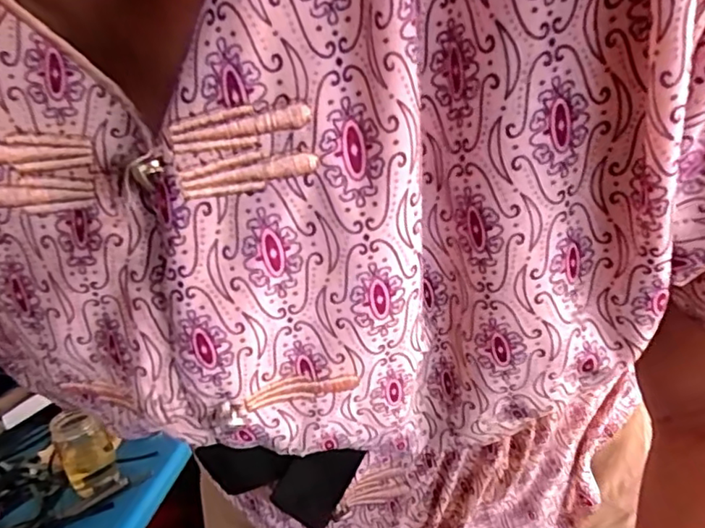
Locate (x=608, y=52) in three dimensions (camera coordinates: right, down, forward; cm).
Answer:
(6.2, -5.1, 13.6)

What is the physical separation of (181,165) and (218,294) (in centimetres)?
3.6

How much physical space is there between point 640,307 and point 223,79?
0.437ft

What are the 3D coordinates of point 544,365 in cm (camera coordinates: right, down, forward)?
(6.1, 3.3, 18.1)

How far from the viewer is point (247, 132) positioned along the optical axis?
0.141 meters

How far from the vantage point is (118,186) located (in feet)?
0.513

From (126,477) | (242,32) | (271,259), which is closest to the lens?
(242,32)

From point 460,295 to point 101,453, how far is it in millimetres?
915

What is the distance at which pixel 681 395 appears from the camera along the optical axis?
0.740 feet

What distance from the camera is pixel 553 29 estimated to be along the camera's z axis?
0.131 metres

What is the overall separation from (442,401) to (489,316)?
54 millimetres

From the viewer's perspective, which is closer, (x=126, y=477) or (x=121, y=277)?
(x=121, y=277)

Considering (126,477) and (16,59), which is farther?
(126,477)

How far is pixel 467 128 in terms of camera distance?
0.490 ft

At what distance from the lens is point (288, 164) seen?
14.1 cm

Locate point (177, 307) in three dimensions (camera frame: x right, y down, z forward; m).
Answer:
(-0.049, 0.012, 0.157)

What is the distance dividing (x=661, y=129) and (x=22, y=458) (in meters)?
1.226

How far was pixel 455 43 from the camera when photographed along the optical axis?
0.475ft

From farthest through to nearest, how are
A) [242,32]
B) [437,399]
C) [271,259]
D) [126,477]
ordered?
[126,477], [437,399], [271,259], [242,32]

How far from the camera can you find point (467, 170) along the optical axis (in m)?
0.153

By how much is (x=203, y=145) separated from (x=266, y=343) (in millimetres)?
59

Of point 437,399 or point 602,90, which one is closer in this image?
point 602,90

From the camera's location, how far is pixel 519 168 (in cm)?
14.7
